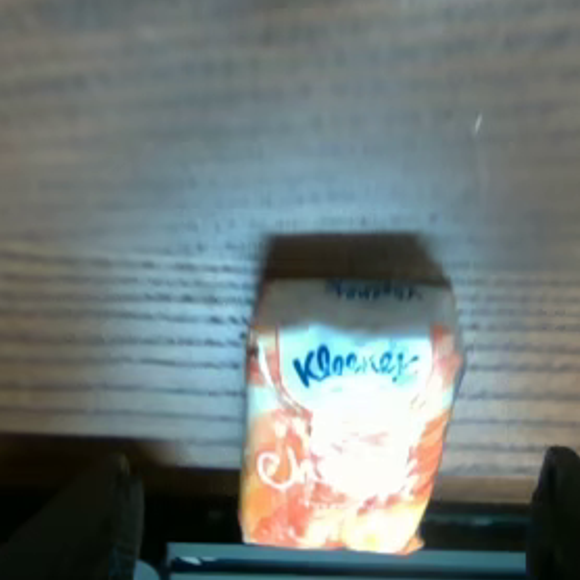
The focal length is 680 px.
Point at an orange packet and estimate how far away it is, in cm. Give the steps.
Location: (353, 341)
Opposite edges: (246, 410), (446, 420)
Apparent span = √((446 − 246)² + (420 − 410)²) = 200 px
True span ≈ 4.9 cm
Distance = focal length × true span ÷ apparent span = 680 × 4.9 ÷ 200 = 16.7 cm
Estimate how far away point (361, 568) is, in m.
0.211
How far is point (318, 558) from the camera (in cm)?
21.0
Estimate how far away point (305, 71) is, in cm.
15.6
